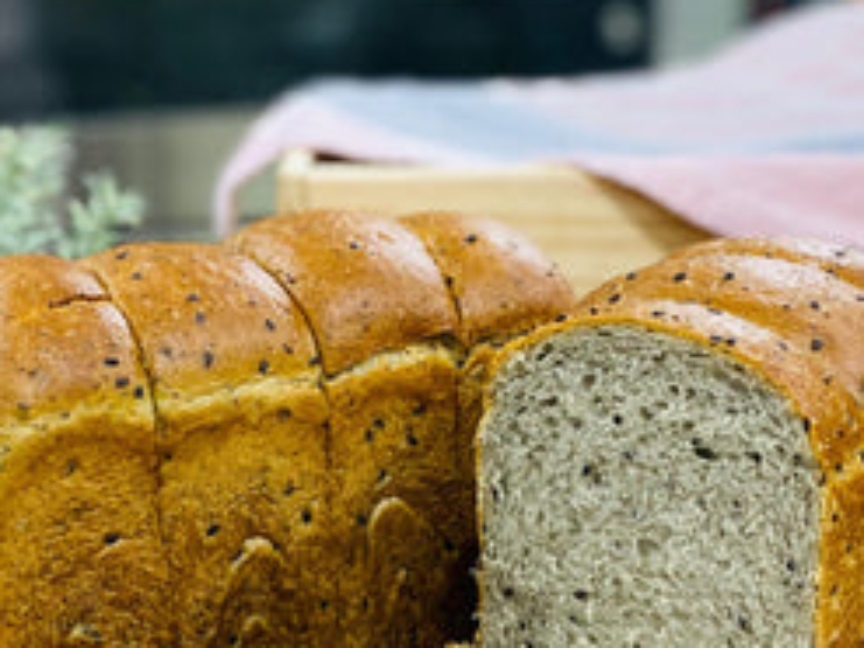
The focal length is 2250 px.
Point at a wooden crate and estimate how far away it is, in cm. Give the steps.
Pixel: (505, 194)
Edges: (278, 169), (704, 236)
Span in pixels = √((704 - 278)² + (236 - 169)²) = 431 px
Physical span ≈ 16.2 cm
Depth = focal length · physical span / span in pixels = 2250 · 16.2 / 431 = 84.6 cm
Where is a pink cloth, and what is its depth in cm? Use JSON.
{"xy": [704, 124], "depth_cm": 92.8}
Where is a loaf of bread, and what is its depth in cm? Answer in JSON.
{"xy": [201, 464], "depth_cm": 67.0}
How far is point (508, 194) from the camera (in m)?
0.844
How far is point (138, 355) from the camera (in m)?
0.662
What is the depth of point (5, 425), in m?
0.640
